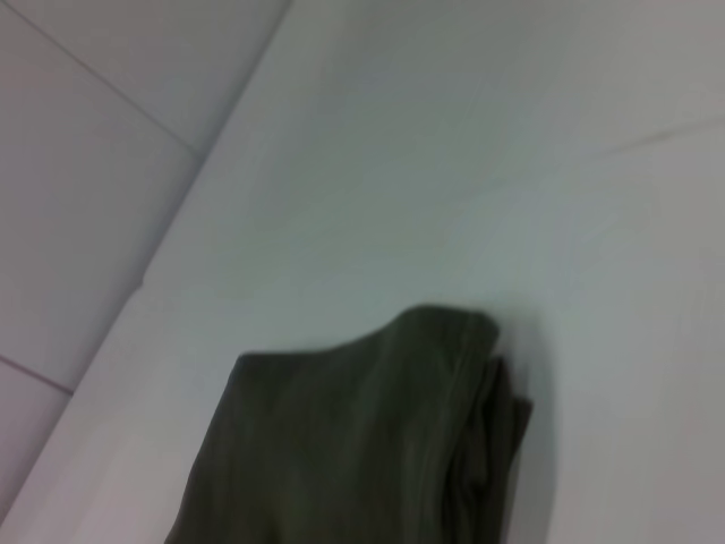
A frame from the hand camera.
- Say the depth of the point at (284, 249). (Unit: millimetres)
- 654 mm
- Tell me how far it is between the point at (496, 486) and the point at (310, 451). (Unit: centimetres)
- 14.1 cm
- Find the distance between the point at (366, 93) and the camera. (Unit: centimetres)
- 72.3 cm
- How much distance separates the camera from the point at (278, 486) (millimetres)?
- 437 mm
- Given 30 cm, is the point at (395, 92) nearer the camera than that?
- no
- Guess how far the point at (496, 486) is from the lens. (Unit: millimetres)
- 327 mm
